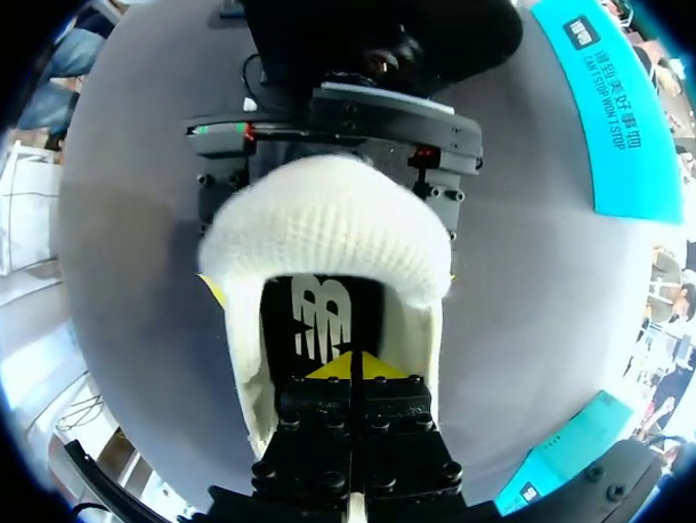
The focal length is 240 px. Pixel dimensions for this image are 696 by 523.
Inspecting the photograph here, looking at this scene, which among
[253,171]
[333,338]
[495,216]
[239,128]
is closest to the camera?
[239,128]

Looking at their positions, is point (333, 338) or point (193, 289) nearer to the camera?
point (333, 338)

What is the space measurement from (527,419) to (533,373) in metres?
0.101

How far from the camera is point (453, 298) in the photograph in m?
0.163

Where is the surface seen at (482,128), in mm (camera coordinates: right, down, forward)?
(104, -106, 146)

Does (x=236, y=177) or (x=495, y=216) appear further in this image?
(x=495, y=216)

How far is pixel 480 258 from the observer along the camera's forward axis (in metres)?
0.161

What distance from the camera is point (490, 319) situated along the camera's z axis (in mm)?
170

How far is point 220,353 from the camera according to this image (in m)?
0.150

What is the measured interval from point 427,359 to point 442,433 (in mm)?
189

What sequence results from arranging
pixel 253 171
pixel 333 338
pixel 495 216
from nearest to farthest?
pixel 333 338, pixel 253 171, pixel 495 216

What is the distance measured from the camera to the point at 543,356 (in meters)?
0.189

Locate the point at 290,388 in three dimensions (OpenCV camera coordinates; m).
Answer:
(-0.022, 0.047, 0.079)

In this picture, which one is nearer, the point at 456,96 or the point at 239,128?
the point at 239,128

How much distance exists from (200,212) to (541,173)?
10.15 inches

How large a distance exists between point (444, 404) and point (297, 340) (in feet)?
0.525

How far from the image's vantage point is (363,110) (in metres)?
0.076

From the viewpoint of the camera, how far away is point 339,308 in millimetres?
114

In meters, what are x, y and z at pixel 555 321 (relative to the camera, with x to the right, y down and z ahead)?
(0.226, 0.065, 0.183)

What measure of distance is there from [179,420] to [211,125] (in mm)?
256

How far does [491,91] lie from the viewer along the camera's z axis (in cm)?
14.2

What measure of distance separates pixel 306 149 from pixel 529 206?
18.6 cm

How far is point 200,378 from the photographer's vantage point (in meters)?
0.152
